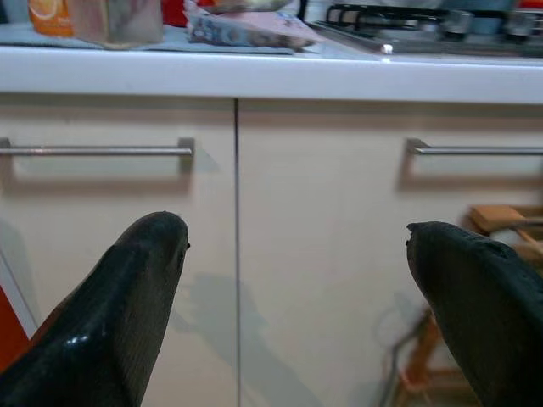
how far away is the surface at (520, 287) from the camera in this shot
Give it in cm. Just the number.

6.4

What is the distance between the camera and the surface at (512, 276), in cm? Just the number.

6.6

Tell me which of the surface at (371, 86) and the surface at (466, 314) is more distant from the lens.

surface at (371, 86)

Depth reading at the surface at (245, 136), in cm? Just the number.

36.5

What is the distance between the surface at (520, 287) and the surface at (465, 160), measured point to point, in cm? Just the number.

38.5

Is the surface at (465, 160) set back farther from the camera than the surface at (410, 352)?

No.

